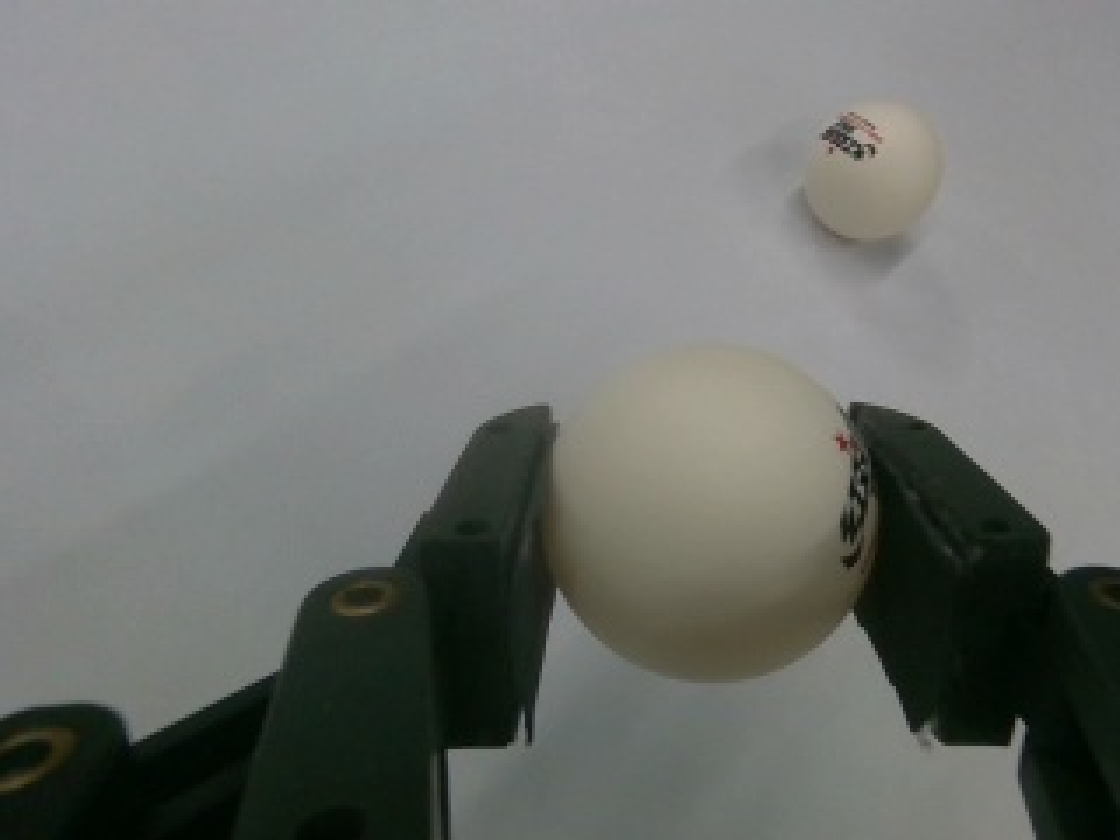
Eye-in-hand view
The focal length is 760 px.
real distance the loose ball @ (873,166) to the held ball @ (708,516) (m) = 0.175
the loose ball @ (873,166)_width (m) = 0.037
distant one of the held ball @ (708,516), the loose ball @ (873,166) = loose ball
